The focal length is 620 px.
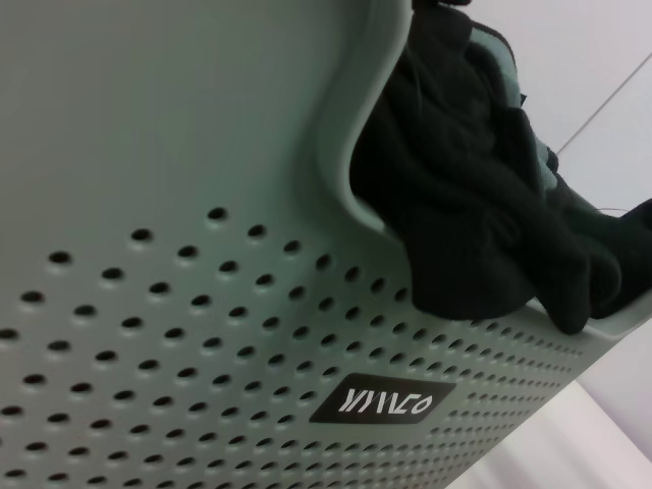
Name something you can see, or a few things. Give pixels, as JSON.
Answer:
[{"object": "box wall", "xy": [204, 153]}]

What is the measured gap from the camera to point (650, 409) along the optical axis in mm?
862
